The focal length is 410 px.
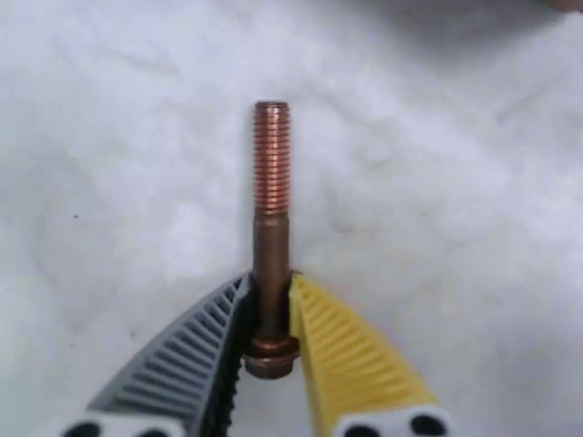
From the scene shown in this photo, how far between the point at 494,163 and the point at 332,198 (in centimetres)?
5.0

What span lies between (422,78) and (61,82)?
0.11 metres

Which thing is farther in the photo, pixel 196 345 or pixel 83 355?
pixel 83 355

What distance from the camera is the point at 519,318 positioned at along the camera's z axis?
0.467 ft

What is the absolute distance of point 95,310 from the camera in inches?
5.82

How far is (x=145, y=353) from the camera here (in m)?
0.09

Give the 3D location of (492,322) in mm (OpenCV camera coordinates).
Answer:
(69, 36, 143)

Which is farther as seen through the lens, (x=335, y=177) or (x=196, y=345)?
(x=335, y=177)

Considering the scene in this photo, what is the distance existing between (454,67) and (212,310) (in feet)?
0.32

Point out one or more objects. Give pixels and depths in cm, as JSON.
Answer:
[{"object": "copper bolt", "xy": [271, 228], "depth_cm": 12.8}]

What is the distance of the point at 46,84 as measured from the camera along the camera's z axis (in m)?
0.12

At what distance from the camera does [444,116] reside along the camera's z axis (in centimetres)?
12.2

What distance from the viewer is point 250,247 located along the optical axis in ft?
0.46

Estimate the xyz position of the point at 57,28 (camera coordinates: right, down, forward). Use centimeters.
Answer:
(-6.9, -5.6, 12.0)

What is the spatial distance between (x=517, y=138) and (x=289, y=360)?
97 millimetres

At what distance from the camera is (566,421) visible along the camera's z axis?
153 millimetres

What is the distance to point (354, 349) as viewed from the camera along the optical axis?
9.9 centimetres
